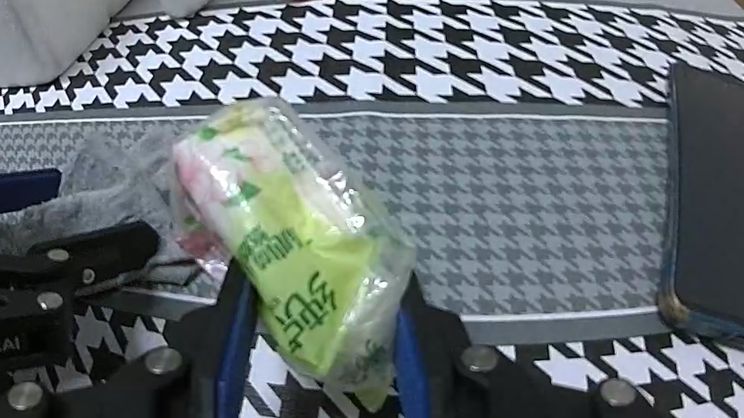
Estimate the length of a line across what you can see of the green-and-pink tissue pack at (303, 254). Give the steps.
Real span ≈ 3.6 cm
Opposite edges: (256, 289), (379, 199)
Span in the image = sqrt((379 - 256)^2 + (289 - 199)^2) = 152 px
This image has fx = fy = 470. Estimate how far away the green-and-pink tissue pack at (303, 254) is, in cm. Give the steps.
Distance = focal length * real span / span in the image = 470 * 3.6 / 152 = 11.1 cm
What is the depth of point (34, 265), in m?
0.12
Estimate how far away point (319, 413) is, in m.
0.13
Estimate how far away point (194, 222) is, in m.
0.13
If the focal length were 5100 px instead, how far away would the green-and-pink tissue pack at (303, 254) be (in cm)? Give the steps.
Distance = focal length * real span / span in the image = 5100 * 3.6 / 152 = 120.8 cm
